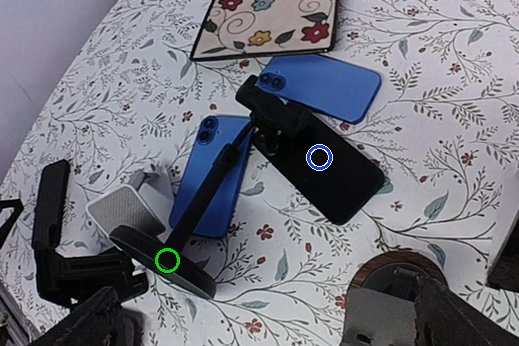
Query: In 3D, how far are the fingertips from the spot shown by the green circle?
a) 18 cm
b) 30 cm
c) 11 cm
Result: a) 18 cm
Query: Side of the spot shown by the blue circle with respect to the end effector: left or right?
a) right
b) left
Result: a) right
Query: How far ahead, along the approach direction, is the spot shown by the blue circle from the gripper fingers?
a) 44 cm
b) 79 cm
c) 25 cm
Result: c) 25 cm
